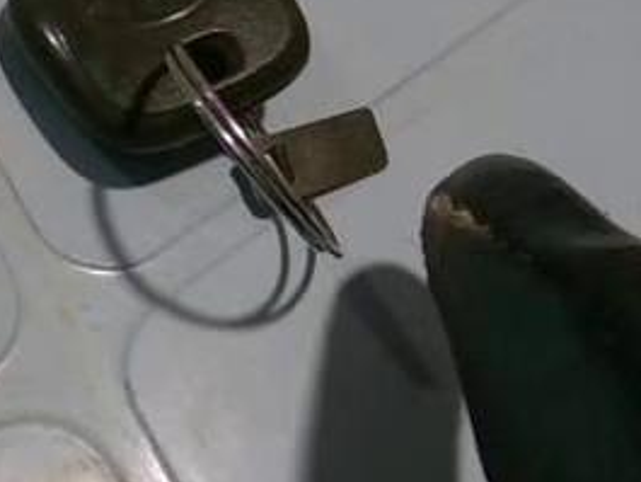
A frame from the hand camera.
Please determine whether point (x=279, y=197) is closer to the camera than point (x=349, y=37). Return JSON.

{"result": true}

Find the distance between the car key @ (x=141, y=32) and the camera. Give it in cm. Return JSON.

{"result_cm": 11.0}

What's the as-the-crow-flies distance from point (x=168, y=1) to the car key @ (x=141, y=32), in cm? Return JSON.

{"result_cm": 0.5}

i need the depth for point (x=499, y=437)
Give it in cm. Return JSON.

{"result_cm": 10.2}

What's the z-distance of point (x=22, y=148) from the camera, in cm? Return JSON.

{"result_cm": 10.9}

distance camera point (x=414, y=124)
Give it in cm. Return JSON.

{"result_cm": 13.1}

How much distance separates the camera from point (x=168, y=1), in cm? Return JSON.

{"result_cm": 11.2}

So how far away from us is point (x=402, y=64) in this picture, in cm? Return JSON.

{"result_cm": 13.5}

